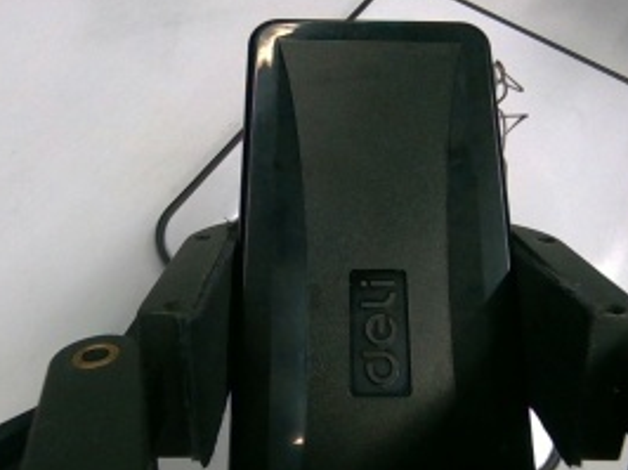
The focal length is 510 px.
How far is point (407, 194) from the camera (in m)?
0.084
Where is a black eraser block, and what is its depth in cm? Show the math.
Position in the image: (371, 289)
Endpoints: (239, 266), (508, 266)
Size in pixels = 508 - 239 = 269 px
Physical size: about 4.3 cm
Distance = focal length * physical size / size in pixels = 510 * 4.3 / 269 = 8.2 cm
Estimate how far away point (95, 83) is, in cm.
22.8
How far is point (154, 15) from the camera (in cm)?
25.2
